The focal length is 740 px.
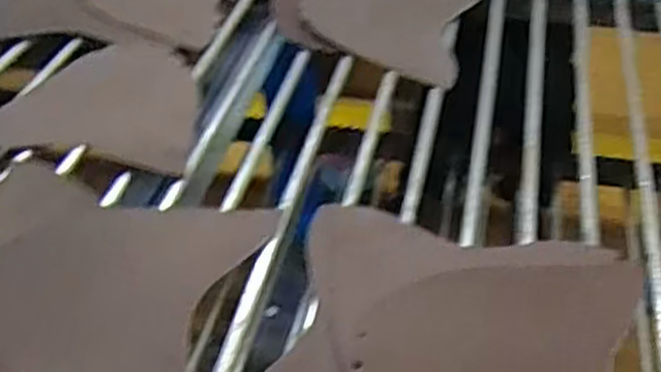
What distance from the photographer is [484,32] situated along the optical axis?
0.951 metres

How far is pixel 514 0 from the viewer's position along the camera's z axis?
3.315ft

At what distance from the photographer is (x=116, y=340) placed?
0.626 meters

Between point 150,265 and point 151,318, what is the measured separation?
0.070m

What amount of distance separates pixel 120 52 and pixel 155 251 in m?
0.295

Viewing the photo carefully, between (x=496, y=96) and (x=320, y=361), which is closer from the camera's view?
(x=320, y=361)

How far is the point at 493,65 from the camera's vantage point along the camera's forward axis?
0.893 m

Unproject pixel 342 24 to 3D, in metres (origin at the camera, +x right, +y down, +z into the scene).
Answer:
(0.017, -0.206, 0.955)

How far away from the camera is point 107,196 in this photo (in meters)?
0.727

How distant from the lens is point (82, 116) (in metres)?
0.831

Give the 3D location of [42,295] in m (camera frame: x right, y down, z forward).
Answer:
(-0.240, 0.093, 0.643)

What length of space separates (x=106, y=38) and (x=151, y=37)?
2.08 inches

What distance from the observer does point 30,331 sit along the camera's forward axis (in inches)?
24.25

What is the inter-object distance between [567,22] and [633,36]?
8.8 cm

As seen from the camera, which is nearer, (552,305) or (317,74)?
(552,305)

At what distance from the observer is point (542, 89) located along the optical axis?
855mm

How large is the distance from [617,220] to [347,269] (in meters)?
0.277

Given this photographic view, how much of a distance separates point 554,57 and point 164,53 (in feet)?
1.565

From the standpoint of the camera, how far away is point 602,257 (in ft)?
2.015

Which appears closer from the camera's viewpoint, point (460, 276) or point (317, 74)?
point (460, 276)

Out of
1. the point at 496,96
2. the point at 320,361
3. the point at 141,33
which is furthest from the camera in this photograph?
the point at 141,33

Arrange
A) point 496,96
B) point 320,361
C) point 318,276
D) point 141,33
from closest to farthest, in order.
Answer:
1. point 320,361
2. point 318,276
3. point 496,96
4. point 141,33

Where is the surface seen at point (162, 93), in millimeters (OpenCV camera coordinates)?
(-188, -104, 863)
